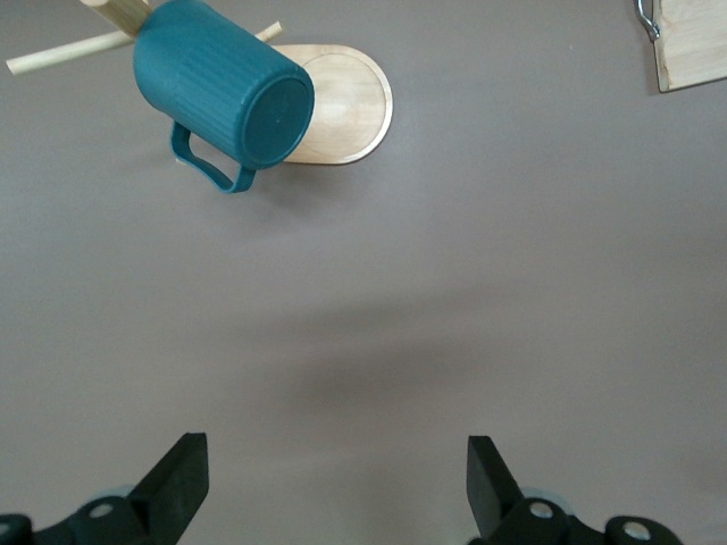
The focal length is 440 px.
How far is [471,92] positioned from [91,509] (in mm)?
547

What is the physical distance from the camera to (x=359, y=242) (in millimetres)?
559

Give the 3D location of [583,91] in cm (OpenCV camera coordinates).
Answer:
(26.4, -22.7, 53.3)

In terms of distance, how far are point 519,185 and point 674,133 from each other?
0.659 feet

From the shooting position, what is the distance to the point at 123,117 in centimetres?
53.3

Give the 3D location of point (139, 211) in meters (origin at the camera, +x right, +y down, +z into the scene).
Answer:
(-0.286, -0.083, 0.550)

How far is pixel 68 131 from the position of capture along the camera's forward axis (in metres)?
0.534

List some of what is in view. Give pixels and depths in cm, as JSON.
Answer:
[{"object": "cup", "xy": [223, 97], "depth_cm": 26.7}]

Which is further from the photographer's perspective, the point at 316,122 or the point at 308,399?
the point at 308,399

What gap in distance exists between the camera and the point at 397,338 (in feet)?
1.898

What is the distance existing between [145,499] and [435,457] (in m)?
0.549

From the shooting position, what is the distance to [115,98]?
20.83 inches

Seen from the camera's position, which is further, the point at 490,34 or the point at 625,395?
the point at 625,395

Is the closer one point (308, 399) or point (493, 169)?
point (493, 169)

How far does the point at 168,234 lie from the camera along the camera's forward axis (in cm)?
55.5

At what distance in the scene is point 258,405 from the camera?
1.939 ft

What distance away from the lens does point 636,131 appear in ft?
1.773

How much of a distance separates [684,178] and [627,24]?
20.1cm
